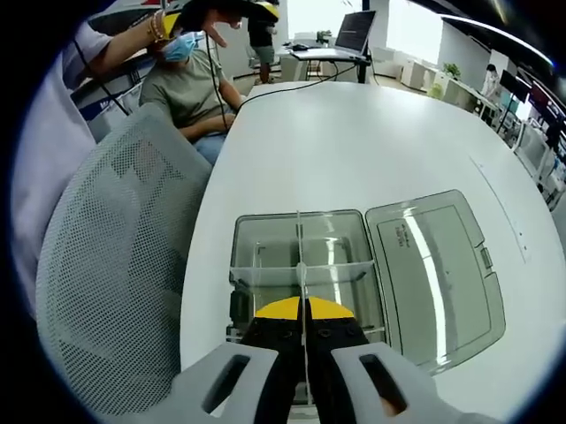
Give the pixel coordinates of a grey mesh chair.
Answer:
(115, 265)

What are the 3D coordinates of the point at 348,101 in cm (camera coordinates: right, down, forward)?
(14.4, -31.6, 43.0)

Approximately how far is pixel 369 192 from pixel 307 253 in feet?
0.40

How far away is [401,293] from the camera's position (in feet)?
0.41

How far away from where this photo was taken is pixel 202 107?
701mm

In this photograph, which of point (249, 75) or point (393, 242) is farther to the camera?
point (249, 75)

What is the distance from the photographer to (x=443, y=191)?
0.780 ft

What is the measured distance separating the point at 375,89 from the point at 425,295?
2.266ft

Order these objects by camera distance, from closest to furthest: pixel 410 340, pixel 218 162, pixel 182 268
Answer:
pixel 410 340 → pixel 182 268 → pixel 218 162

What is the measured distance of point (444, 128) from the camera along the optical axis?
38.0cm

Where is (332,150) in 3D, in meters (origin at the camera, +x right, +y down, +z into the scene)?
(0.060, -0.108, 0.292)

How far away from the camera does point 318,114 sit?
0.38m

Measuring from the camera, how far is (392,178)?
25.2cm

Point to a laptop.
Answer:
(348,40)

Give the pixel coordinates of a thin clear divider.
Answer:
(301, 252)

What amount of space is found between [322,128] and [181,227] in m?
0.30

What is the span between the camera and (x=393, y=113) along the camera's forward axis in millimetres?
397

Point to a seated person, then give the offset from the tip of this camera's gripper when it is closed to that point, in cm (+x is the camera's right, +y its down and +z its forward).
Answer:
(190,84), offset (-51.3, -67.8, 48.3)

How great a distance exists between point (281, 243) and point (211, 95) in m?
0.92

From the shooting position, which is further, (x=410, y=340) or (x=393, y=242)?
(x=393, y=242)

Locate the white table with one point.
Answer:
(354, 150)

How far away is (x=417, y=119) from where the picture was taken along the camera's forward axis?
391 millimetres
